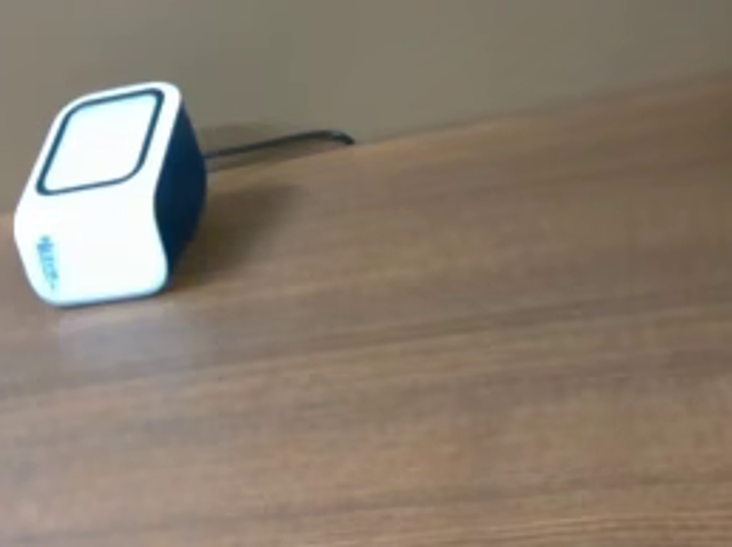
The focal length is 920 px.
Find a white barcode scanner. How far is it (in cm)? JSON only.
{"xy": [112, 199], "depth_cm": 51.1}
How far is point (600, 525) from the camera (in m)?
0.309
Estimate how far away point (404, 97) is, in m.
0.631
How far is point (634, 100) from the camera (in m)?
0.598
